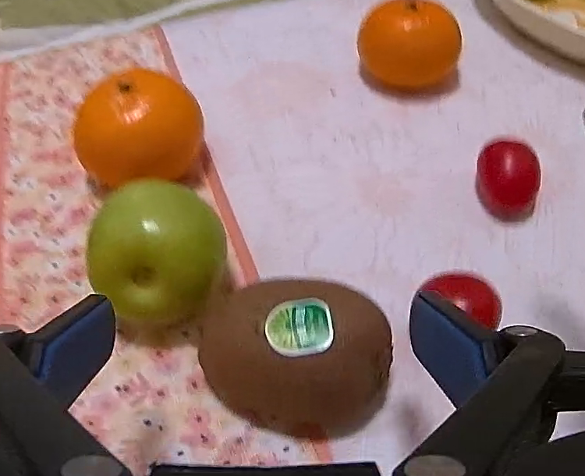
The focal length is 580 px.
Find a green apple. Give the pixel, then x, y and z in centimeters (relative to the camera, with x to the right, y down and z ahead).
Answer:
(156, 250), at (-4.6, 0.5, 19.5)

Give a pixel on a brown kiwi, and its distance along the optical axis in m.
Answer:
[296,356], 0.176 m

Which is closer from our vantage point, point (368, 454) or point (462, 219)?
point (368, 454)

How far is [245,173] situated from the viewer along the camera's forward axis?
278mm

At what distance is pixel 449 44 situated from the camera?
29.7 centimetres

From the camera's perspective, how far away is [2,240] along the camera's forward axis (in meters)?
0.252

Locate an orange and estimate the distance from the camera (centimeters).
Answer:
(138,127), 24.2 centimeters

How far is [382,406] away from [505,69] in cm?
22.7

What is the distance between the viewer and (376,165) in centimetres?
28.0

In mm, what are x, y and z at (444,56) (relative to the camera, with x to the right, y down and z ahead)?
(84, -97, 298)

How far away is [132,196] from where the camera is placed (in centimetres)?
20.3

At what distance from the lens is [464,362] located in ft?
0.390

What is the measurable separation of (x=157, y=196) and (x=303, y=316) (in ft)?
0.226

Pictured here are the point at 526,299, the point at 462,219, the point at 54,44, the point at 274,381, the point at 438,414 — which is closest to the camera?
the point at 274,381

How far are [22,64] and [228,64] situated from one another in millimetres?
144

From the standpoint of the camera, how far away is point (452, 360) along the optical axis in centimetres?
12.5

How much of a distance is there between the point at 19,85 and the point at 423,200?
254 mm

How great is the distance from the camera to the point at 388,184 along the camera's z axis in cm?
27.2

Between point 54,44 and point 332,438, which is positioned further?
point 54,44

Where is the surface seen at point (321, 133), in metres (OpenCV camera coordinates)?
(0.015, -0.054, 0.296)
